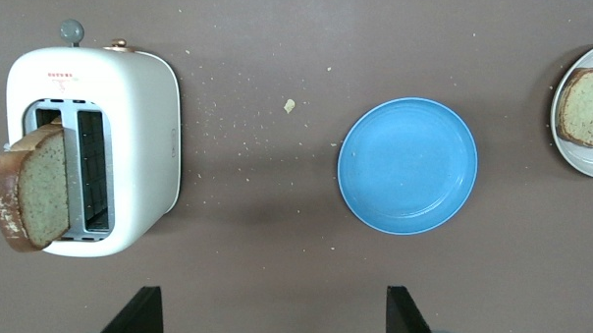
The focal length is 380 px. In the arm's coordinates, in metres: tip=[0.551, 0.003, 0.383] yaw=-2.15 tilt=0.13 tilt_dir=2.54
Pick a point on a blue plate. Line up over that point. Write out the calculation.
Blue plate: pixel (408, 155)
Going straight down, the gripper lands at: (293, 134)
Offset right in the image: about 0.167 m
Offset up in the image: about -0.033 m
Image right, in the arm's axes = (cos(yaw), sin(yaw)) = (cos(-2.15), sin(-2.15)) = (-0.547, -0.837)
Image up, in the arm's axes = (-sin(yaw), cos(yaw)) = (0.837, -0.547)
Move = offset right * image right + offset up * image up = 0.167 * (-0.547, -0.837) + (-0.033) * (0.837, -0.547) = (-0.119, -0.122) m
Target = tip + move = (0.551, 0.003) + (-0.119, -0.122) = (0.432, -0.119) m
Length of the move = sqrt((-0.119)^2 + (-0.122)^2) = 0.170 m
Lined up to begin with (within 0.02 m)? 0.170 >= 0.02, so no
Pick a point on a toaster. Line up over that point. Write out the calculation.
Toaster: pixel (114, 94)
Going straight down, the gripper lands at: (293, 134)
Offset right in the image: about -0.172 m
Offset up in the image: about 0.071 m
Image right, in the arm's axes = (cos(yaw), sin(yaw)) = (cos(-2.15), sin(-2.15)) = (-0.547, -0.837)
Image up, in the arm's axes = (-sin(yaw), cos(yaw)) = (0.837, -0.547)
Move = offset right * image right + offset up * image up = -0.172 * (-0.547, -0.837) + 0.071 * (0.837, -0.547) = (0.154, 0.105) m
Target = tip + move = (0.551, 0.003) + (0.154, 0.105) = (0.705, 0.108) m
Length of the move = sqrt(0.154^2 + 0.105^2) = 0.186 m
Lined up to begin with (within 0.02 m)? 0.186 >= 0.02, so no
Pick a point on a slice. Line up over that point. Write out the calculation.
Slice: pixel (28, 171)
Going straight down, the gripper lands at: (293, 134)
Offset right in the image: about -0.228 m
Offset up in the image: about 0.010 m (measured in the arm's xy plane; from this camera angle, the point appears below the landing spot)
Image right, in the arm's axes = (cos(yaw), sin(yaw)) = (cos(-2.15), sin(-2.15)) = (-0.547, -0.837)
Image up, in the arm's axes = (-sin(yaw), cos(yaw)) = (0.837, -0.547)
Move = offset right * image right + offset up * image up = -0.228 * (-0.547, -0.837) + 0.010 * (0.837, -0.547) = (0.133, 0.185) m
Target = tip + move = (0.551, 0.003) + (0.133, 0.185) = (0.684, 0.188) m
Length of the move = sqrt(0.133^2 + 0.185^2) = 0.228 m
Lined up to begin with (within 0.02 m)? 0.228 >= 0.02, so no
